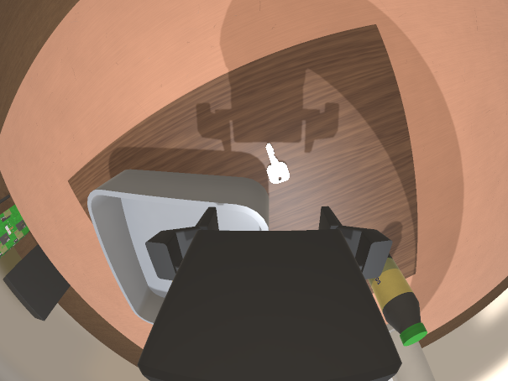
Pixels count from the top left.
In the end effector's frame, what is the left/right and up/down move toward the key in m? right: 0.008 / up: 0.014
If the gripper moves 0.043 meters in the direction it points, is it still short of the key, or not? Yes.
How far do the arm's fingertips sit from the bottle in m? 0.184
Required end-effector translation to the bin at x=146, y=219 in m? left: 0.156 / down: 0.054 / forward: 0.085
